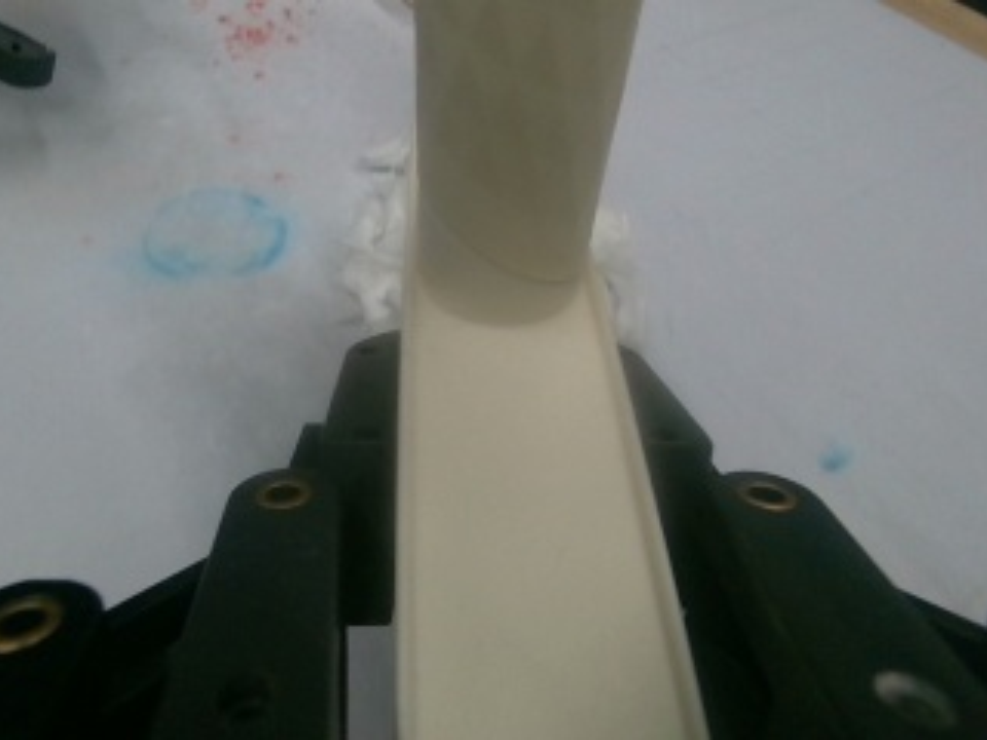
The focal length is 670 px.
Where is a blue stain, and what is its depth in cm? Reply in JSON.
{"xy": [220, 232], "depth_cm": 23.3}
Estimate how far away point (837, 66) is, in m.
0.329
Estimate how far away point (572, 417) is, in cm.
8.4
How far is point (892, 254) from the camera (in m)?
0.251
